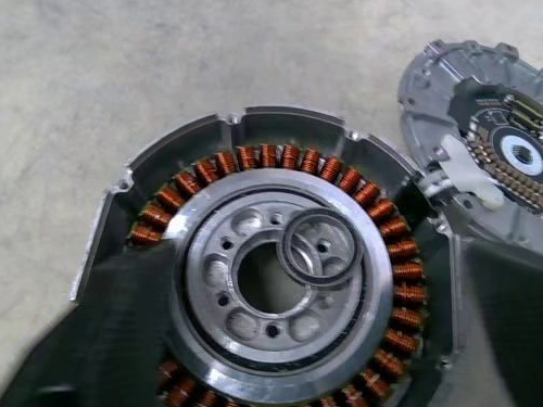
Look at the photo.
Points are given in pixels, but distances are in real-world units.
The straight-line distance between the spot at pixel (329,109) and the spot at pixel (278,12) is 5 cm.
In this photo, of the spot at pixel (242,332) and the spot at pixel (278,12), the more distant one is the spot at pixel (278,12).
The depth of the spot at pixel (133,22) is 17 cm.
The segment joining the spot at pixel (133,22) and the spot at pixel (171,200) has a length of 9 cm.
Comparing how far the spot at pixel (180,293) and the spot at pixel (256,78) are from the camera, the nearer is the spot at pixel (180,293).
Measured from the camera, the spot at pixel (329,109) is 15 cm away.
